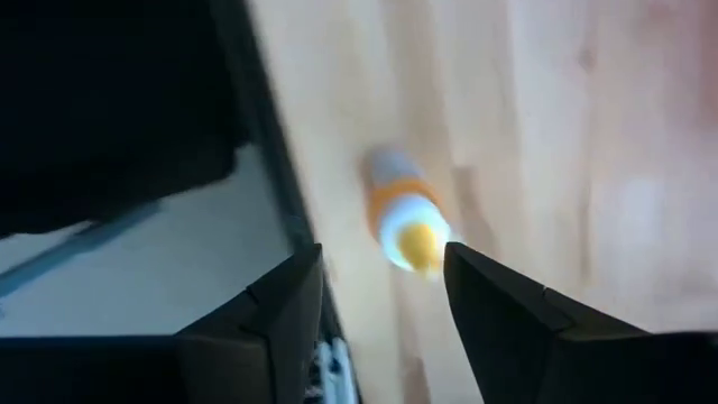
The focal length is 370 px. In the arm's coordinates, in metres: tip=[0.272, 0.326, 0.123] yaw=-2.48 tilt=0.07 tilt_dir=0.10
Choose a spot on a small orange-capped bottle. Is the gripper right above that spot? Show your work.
Small orange-capped bottle: at (402, 220)
Where the gripper would land: (390, 219)
Gap right in the image ≈ 0.004 m
Gap up in the image ≈ 0.001 m
Image right, in the arm's axes = (cos(yaw), sin(yaw)) = (cos(-2.48), sin(-2.48)) = (-0.789, -0.614)
Image up, in the arm's axes = (-sin(yaw), cos(yaw)) = (0.614, -0.789)
Move = gap right × image right + gap up × image up = 0.004 × (-0.789, -0.614) + 0.001 × (0.614, -0.789) = (-0.003, -0.003) m
Goal = tip + move = (0.272, 0.326) + (-0.003, -0.003) = (0.269, 0.323) m
Length of the move = √((-0.003)² + (-0.003)²) = 0.004 m
Lined up (within 0.02 m)? 0.004 < 0.02, so yes
